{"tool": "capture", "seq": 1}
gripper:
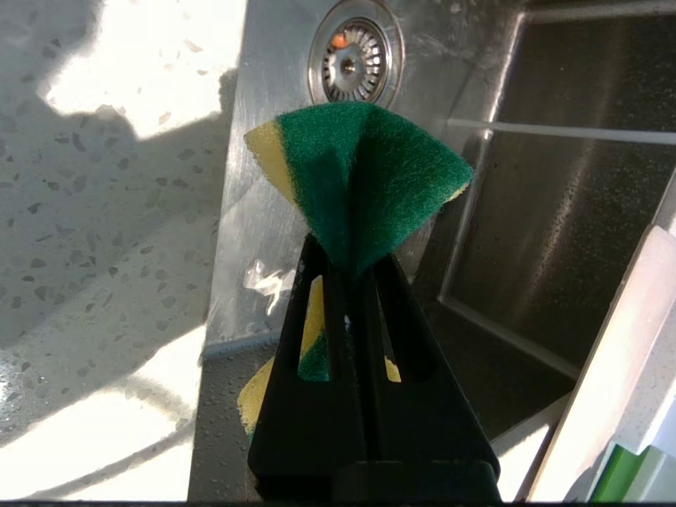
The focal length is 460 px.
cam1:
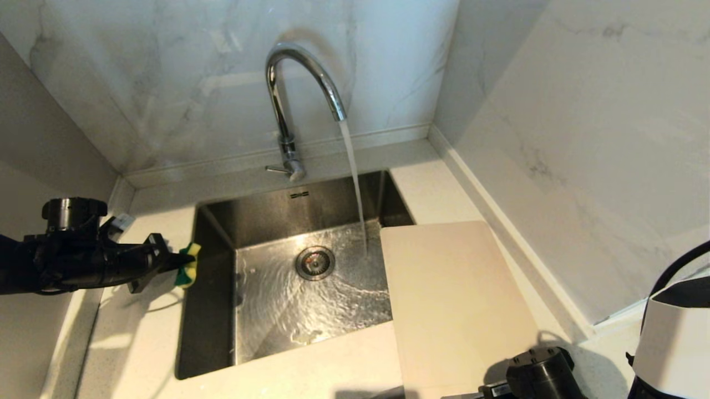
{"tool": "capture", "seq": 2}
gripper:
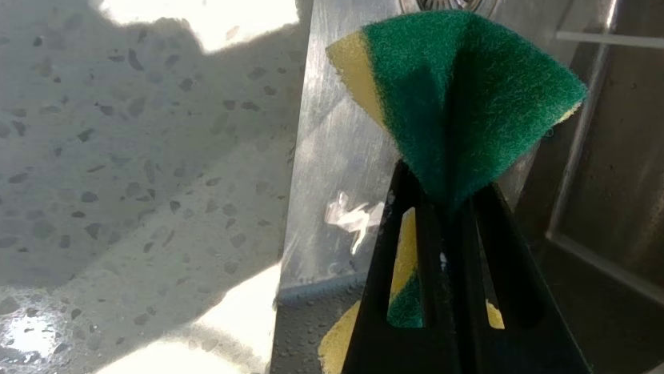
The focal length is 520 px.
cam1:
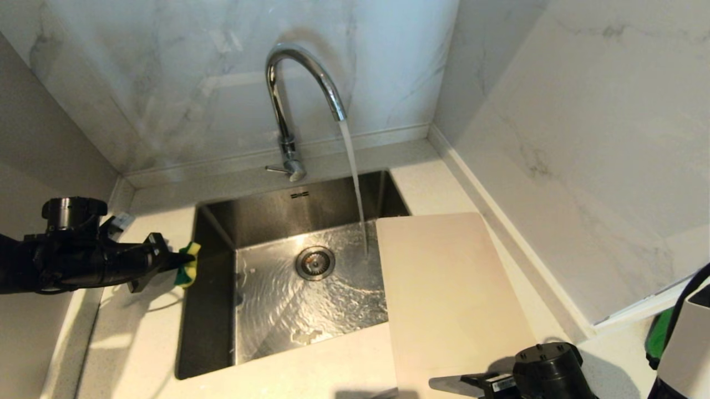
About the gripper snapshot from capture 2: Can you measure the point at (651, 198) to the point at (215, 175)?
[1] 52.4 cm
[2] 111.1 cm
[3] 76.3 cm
[1] 52.4 cm
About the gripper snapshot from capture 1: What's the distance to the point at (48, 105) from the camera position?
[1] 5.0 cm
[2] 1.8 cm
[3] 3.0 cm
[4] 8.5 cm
[4] 8.5 cm
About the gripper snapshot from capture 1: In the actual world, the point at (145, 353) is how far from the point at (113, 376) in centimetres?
1.0 cm
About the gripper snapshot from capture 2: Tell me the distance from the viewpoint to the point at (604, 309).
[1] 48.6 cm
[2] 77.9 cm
[1] 48.6 cm
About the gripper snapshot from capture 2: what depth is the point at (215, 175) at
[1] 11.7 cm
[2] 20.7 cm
[1] 11.7 cm
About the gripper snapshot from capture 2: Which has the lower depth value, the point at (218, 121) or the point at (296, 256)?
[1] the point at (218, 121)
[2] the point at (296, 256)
[1] the point at (218, 121)
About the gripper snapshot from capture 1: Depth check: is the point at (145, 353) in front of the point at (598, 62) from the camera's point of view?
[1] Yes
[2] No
[1] Yes
